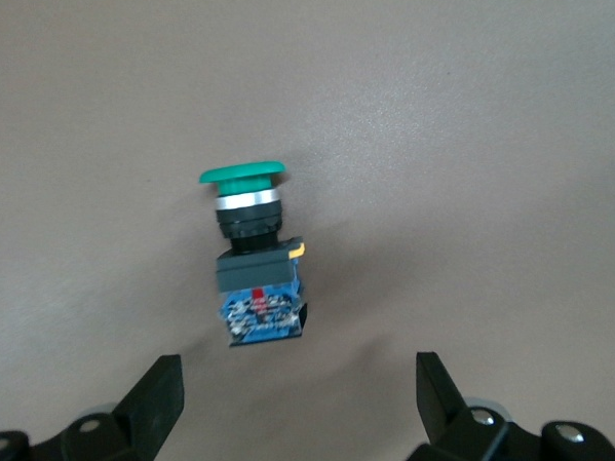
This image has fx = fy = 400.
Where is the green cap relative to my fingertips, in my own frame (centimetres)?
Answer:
left: 2.4 centimetres, up: 7.5 centimetres and forward: 2.4 centimetres
